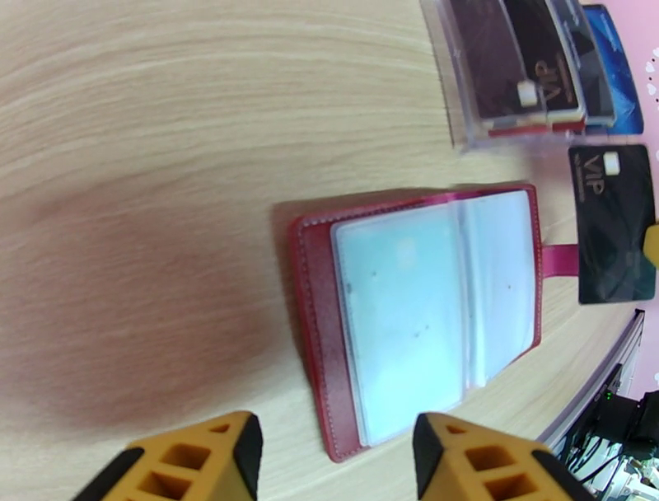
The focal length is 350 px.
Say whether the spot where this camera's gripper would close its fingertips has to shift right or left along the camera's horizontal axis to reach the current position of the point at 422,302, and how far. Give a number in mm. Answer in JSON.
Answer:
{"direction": "right", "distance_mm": 34}

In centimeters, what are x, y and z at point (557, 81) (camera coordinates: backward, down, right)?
(-11.7, -8.1, 10.5)

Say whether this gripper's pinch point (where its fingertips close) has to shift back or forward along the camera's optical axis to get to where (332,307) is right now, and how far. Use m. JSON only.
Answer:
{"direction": "forward", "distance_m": 0.030}

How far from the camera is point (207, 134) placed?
10.3cm

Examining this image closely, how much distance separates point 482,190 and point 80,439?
0.687ft

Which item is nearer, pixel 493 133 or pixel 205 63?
pixel 205 63

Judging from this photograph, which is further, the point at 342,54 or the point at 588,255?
the point at 588,255

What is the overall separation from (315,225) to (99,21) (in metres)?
0.115

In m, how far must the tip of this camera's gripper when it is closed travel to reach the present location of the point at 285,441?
0.048

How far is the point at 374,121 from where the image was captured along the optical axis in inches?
5.16

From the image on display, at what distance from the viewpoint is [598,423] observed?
293 mm

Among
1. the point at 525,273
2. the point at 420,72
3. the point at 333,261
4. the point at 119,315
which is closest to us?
the point at 119,315

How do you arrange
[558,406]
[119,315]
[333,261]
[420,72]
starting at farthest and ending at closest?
[558,406], [420,72], [333,261], [119,315]

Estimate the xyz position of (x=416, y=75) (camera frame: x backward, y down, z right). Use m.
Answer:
(-0.139, -0.083, 0.039)

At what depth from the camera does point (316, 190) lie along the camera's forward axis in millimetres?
122

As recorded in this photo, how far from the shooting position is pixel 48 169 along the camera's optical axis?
0.257ft

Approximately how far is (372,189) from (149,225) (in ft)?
0.272

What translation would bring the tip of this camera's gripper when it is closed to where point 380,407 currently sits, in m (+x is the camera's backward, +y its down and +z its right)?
(-0.042, 0.013, 0.018)

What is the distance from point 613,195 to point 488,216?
0.077 meters

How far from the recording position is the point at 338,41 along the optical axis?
0.396 feet

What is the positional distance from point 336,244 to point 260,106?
0.055 metres

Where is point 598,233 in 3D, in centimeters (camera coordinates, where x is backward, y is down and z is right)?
(-14.2, -1.3, 14.3)

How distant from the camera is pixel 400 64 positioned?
0.443ft

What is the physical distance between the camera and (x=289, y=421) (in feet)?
0.408

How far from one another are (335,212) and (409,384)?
3.05 inches

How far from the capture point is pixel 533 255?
0.179 metres

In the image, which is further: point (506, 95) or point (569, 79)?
point (506, 95)
